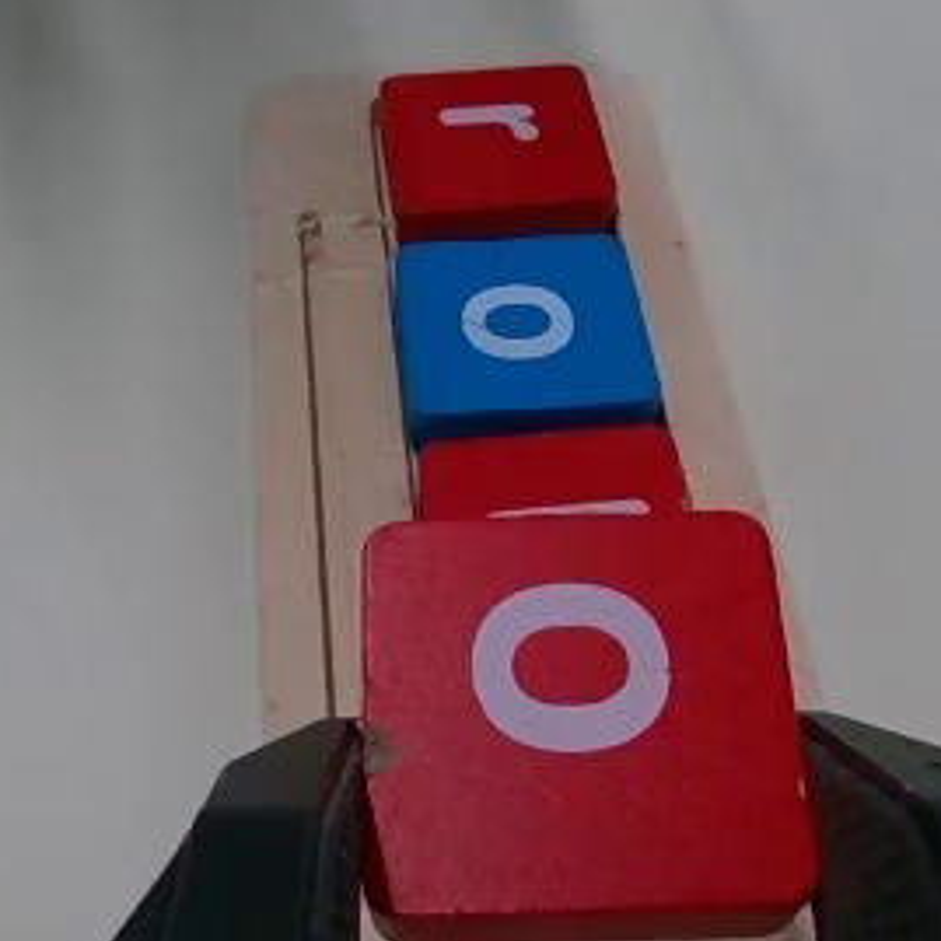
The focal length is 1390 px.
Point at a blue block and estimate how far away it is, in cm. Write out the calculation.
Position in the image: (522, 337)
Opposite edges: (402, 346), (642, 320)
Span in pixels = sqrt((642 - 402)^2 + (346 - 320)^2) = 241 px
Actual span: about 3.1 cm
Distance from the camera = focal length * actual span / span in pixels = 1390 * 3.1 / 241 = 17.9 cm
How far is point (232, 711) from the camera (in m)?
0.161
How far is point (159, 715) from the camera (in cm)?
16.0
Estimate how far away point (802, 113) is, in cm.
21.8
